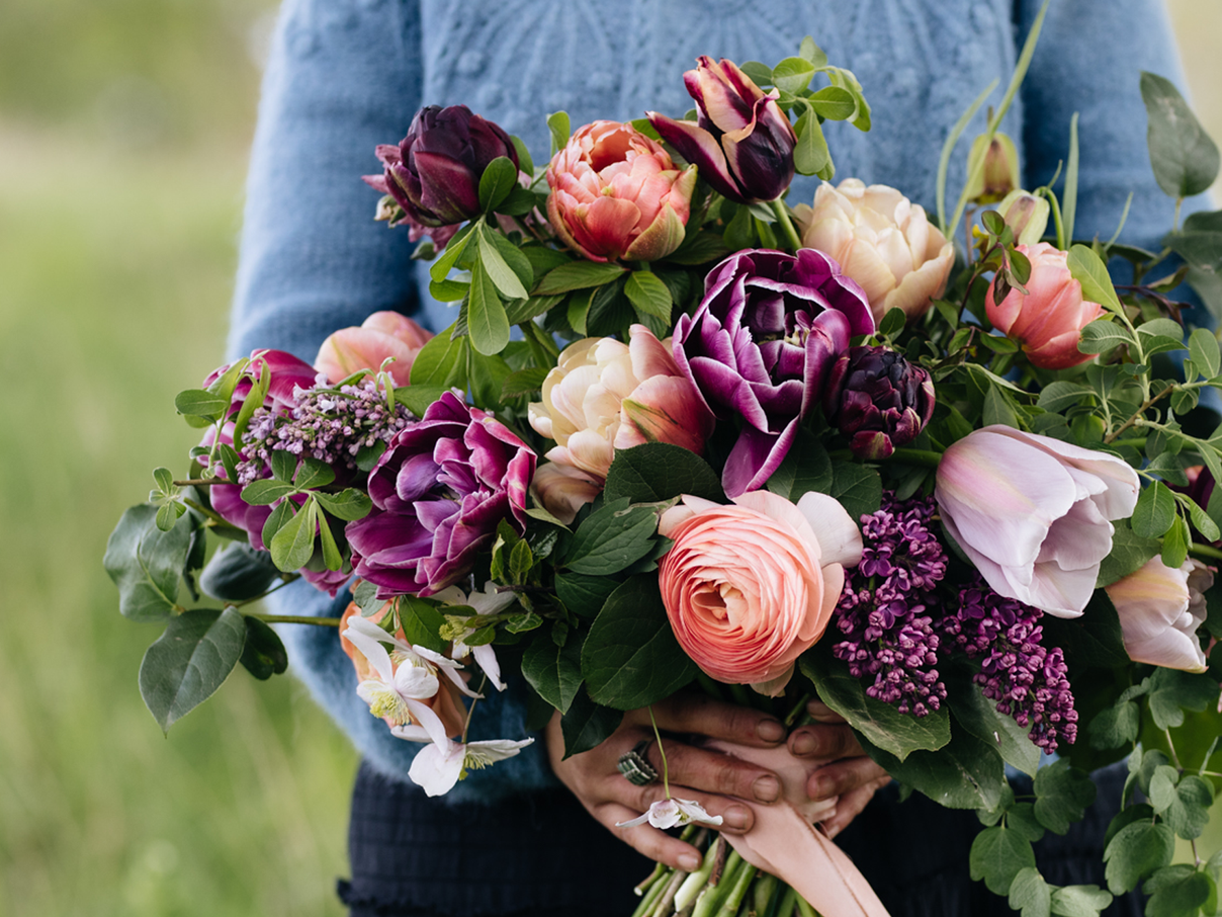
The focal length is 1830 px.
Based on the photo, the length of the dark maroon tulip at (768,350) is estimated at 9 centimeters.
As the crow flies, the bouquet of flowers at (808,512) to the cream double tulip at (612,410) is 8 centimeters.
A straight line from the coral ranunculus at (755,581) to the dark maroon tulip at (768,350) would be 9 centimeters long.
